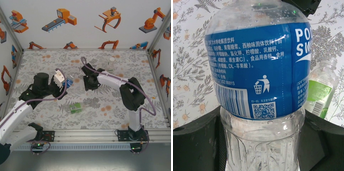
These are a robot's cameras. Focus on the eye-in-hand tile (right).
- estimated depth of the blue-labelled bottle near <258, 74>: 6.7 centimetres
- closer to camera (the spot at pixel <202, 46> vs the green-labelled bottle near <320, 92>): the green-labelled bottle near <320, 92>
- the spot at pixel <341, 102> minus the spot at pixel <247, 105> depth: 23.3 centimetres
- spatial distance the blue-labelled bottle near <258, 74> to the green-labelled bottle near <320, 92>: 22.2 centimetres
